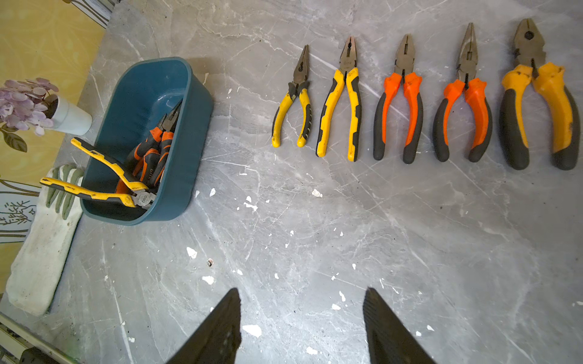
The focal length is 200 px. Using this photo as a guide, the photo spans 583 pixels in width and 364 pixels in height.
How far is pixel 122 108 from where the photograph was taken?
0.352 m

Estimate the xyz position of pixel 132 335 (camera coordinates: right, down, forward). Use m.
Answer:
(-0.249, 0.213, 0.308)

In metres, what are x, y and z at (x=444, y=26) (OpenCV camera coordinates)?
(0.198, -0.198, 0.278)

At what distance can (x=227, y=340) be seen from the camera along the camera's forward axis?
0.081m

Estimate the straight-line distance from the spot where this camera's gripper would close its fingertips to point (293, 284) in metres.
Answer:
0.176

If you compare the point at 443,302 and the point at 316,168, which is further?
the point at 316,168

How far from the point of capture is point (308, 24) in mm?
346

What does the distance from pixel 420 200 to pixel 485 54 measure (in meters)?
0.192

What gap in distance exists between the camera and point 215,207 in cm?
31.6

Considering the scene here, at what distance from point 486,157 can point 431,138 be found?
0.058 meters

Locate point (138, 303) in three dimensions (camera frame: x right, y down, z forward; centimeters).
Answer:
(-24.5, 17.4, 31.6)

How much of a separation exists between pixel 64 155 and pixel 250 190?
0.479 meters

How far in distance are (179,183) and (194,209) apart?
50mm

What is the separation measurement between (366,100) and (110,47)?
63.6 cm

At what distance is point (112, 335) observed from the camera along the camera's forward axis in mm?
317

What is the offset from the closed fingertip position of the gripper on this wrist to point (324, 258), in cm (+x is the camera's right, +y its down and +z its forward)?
(3.3, 3.6, 15.8)

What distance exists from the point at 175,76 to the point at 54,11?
14.97 inches

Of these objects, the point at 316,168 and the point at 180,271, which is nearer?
the point at 316,168

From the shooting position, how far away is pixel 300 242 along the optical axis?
0.266m

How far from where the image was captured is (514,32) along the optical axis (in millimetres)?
251

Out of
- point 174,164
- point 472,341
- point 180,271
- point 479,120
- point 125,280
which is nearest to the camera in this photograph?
point 472,341

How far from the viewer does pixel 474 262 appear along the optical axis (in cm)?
21.1

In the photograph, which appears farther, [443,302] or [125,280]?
[125,280]

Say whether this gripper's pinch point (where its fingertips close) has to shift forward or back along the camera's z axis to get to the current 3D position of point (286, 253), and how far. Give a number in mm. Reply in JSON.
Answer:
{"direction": "forward", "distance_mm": 173}

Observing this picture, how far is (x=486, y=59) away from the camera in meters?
0.253

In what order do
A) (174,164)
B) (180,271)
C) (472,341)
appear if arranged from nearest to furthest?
(472,341) < (174,164) < (180,271)

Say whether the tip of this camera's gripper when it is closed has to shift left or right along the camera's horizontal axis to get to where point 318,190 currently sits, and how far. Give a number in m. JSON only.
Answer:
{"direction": "right", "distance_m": 0.028}
